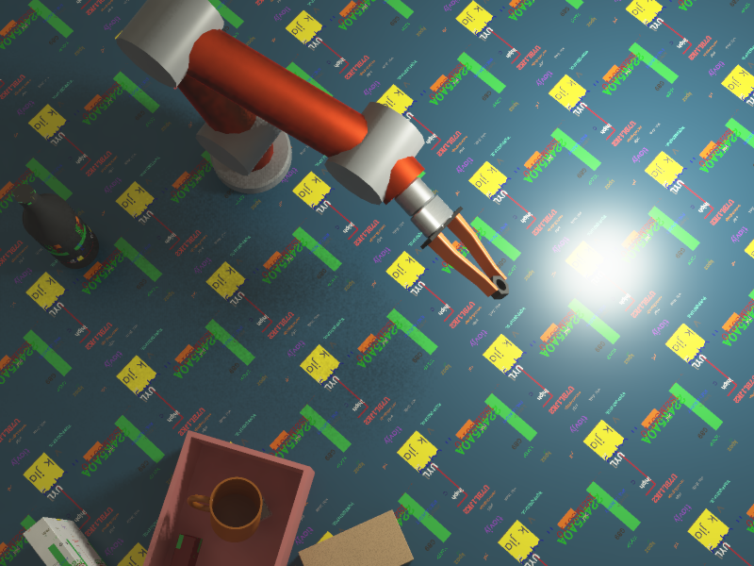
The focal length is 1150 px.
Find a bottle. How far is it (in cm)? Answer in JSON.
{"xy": [57, 227], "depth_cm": 178.5}
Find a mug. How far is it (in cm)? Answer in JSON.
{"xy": [232, 508], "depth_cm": 182.8}
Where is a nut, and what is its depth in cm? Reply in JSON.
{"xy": [500, 287], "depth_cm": 178.3}
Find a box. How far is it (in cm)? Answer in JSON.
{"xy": [362, 545], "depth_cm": 179.9}
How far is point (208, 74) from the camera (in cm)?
165.9
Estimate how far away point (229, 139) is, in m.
1.829
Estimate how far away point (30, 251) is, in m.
1.983
